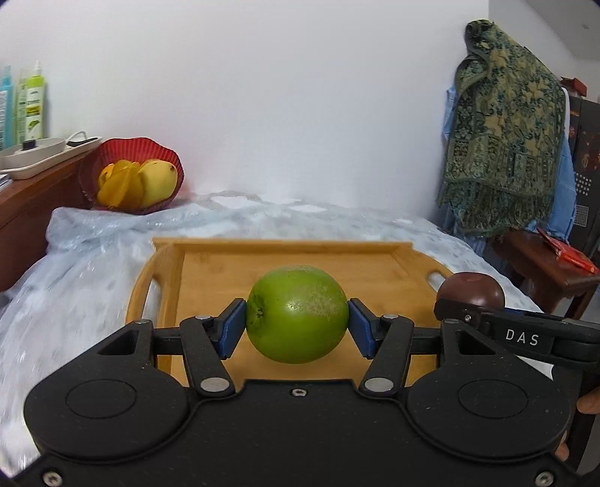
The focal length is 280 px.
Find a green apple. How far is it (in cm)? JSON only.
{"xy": [296, 310], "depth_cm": 12.8}
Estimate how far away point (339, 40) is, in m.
0.552
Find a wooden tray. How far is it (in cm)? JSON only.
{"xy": [198, 274], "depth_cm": 30.6}
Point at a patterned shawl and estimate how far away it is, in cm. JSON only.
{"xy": [503, 156], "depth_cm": 64.5}
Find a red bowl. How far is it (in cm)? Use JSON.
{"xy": [140, 149], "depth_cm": 52.4}
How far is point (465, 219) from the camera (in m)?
0.640
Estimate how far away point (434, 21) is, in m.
0.544
